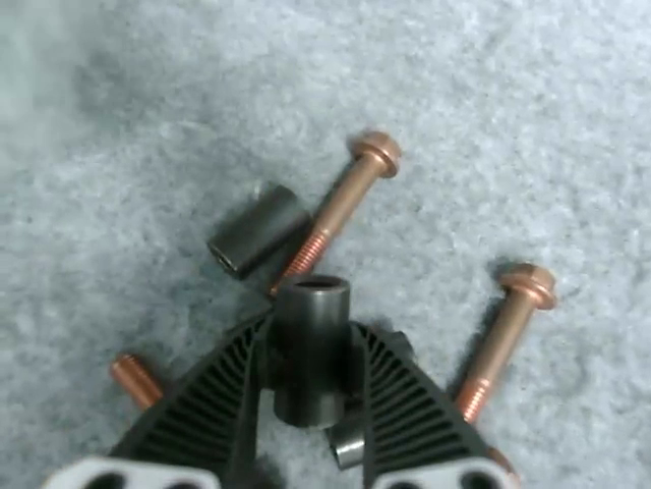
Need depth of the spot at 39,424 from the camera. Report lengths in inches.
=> Roughly 5 in
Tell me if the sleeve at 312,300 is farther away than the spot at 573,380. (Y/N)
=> N
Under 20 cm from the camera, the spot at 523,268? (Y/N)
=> Y
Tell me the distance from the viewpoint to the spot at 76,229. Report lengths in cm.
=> Roughly 16 cm
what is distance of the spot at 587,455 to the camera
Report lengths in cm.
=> Roughly 15 cm
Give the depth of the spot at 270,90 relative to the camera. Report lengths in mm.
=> Roughly 188 mm
